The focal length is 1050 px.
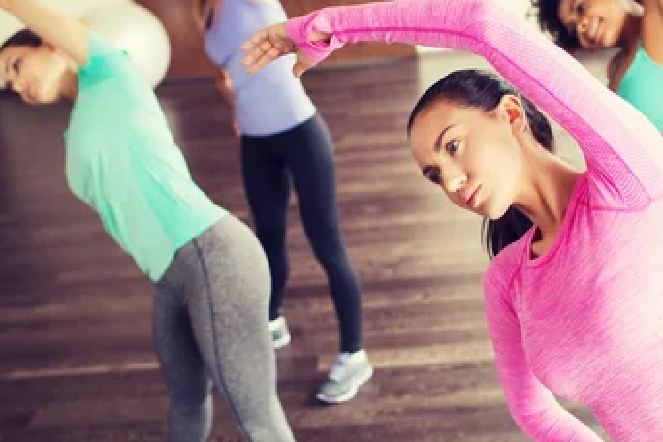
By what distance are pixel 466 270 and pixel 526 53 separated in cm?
286

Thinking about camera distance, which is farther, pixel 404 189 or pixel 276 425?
pixel 404 189

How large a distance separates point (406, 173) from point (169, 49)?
9.65 ft

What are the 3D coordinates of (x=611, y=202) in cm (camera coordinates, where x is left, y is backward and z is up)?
(-32, -117, 2)

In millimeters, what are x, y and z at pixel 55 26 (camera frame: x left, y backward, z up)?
(548, -2146, 388)

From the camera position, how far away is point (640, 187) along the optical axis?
116cm

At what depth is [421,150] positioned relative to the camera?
1.28 m

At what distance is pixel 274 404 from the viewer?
224 centimetres

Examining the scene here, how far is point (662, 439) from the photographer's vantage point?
123cm

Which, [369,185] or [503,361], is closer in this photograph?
[503,361]

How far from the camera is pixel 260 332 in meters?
2.21

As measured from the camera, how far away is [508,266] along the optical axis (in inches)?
52.5

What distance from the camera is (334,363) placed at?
3.40 m

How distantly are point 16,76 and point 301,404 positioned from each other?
141 cm

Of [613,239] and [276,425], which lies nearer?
[613,239]

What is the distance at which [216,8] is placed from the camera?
3016mm

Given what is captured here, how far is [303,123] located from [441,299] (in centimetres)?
102

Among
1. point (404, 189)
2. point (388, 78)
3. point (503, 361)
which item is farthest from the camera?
point (388, 78)

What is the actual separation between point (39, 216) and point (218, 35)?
242 centimetres

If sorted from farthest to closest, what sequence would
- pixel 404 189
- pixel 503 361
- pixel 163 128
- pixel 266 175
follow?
1. pixel 404 189
2. pixel 266 175
3. pixel 163 128
4. pixel 503 361

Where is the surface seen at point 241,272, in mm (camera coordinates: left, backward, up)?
(184, -2185, -106)

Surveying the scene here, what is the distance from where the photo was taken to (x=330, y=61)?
761cm

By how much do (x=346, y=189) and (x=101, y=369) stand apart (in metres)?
1.75
